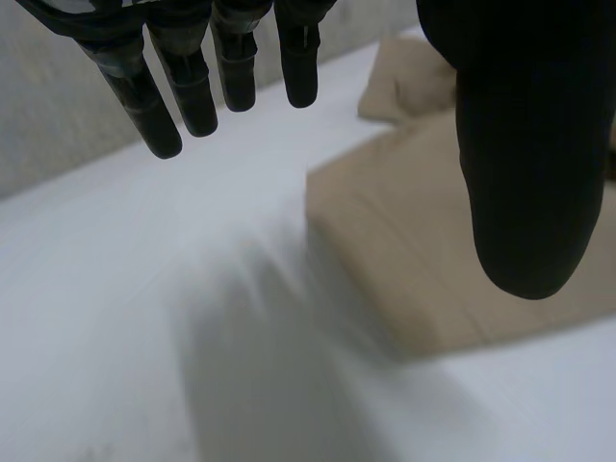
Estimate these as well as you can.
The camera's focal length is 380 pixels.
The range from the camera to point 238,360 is 29.8 cm.
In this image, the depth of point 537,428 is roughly 22.5 cm.
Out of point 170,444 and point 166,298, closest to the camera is point 170,444.
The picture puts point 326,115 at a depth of 55.1 cm.
